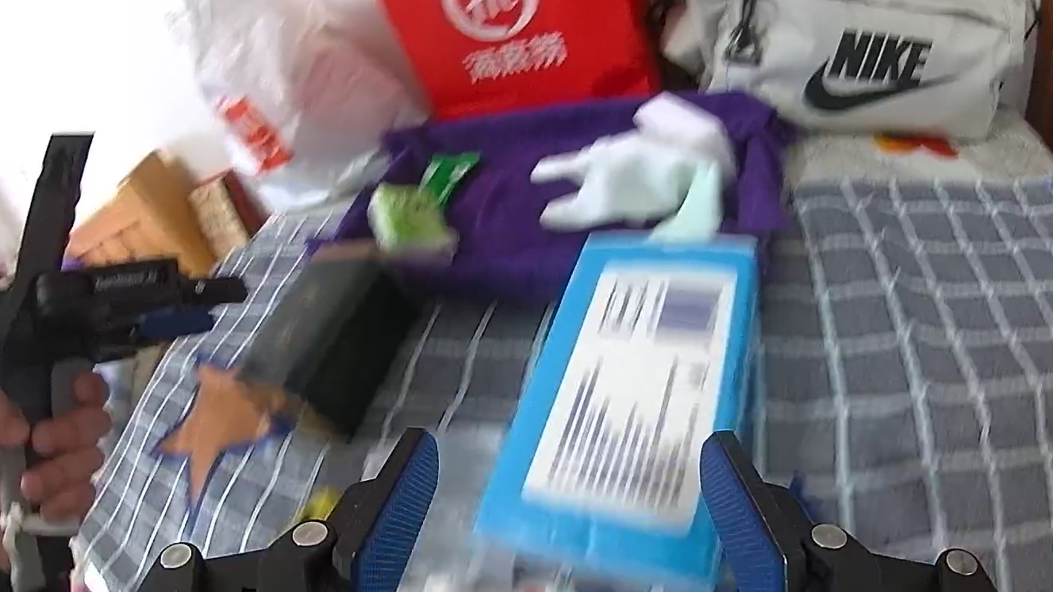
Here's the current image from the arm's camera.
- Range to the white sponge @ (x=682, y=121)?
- 31.2 cm
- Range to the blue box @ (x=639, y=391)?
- 18.8 cm
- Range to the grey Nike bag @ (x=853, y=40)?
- 29.1 cm
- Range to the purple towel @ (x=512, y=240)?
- 35.8 cm
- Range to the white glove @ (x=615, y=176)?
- 30.6 cm
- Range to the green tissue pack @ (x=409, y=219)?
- 34.4 cm
